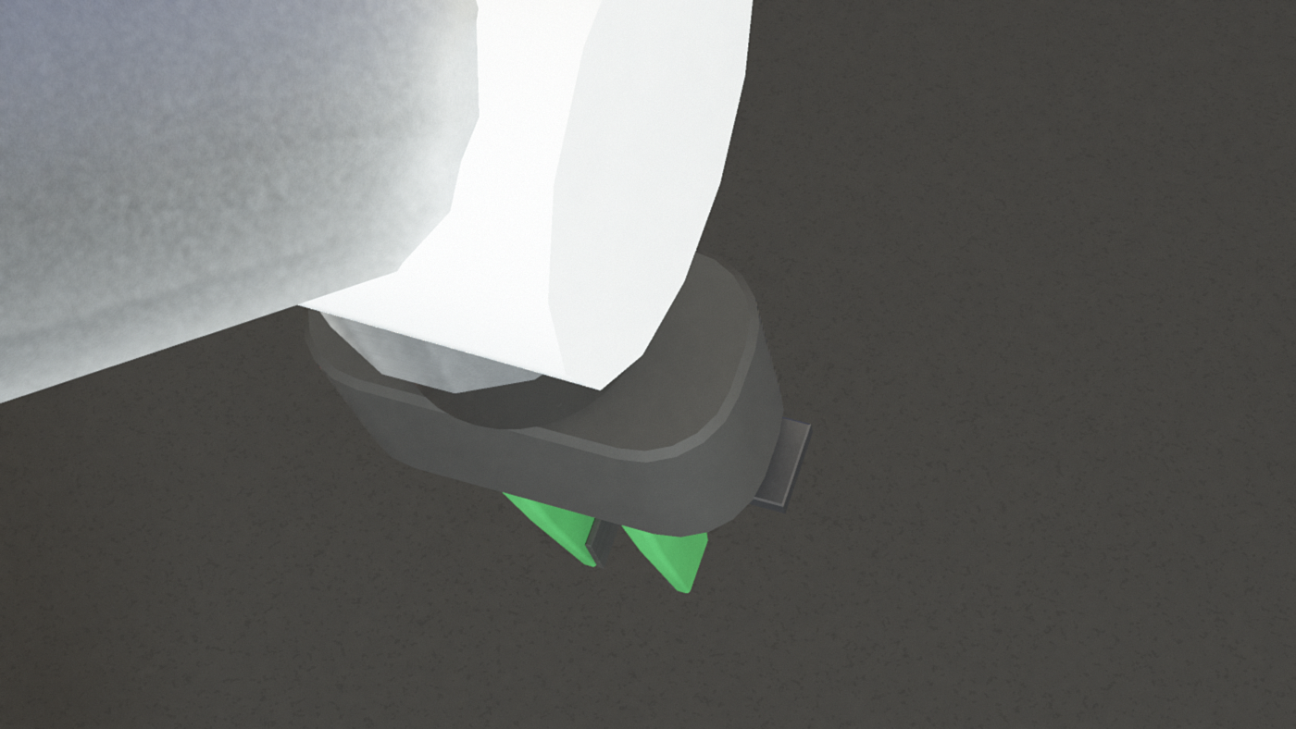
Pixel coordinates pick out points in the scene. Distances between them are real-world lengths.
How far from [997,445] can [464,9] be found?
61.2cm

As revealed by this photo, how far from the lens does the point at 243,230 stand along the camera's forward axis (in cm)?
27.7

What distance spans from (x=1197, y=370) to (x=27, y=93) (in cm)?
78.5

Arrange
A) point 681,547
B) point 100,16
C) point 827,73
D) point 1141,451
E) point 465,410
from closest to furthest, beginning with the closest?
1. point 100,16
2. point 465,410
3. point 681,547
4. point 1141,451
5. point 827,73

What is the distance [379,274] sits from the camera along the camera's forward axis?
35.1 centimetres

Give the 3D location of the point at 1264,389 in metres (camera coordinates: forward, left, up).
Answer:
(0.933, -0.276, -0.011)

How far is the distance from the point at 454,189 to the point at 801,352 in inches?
24.32

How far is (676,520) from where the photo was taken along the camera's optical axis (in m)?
0.52

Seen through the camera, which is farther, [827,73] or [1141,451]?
[827,73]

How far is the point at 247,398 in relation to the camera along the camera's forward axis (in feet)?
3.08

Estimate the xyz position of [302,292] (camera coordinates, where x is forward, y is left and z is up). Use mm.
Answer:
(321, 53, 11)

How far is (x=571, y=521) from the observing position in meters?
0.62

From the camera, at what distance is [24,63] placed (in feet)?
0.73

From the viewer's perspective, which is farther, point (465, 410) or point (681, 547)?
point (681, 547)

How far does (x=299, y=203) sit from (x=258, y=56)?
2.6 cm

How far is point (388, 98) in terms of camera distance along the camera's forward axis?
1.009ft

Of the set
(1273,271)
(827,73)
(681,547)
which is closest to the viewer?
(681,547)

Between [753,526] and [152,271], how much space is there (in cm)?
63.7

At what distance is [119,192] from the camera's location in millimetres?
241

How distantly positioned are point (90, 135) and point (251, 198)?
0.136 ft

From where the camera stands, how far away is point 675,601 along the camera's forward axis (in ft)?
2.80

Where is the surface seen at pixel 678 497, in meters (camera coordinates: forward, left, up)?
(0.501, -0.007, -0.032)

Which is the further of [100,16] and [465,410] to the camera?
[465,410]
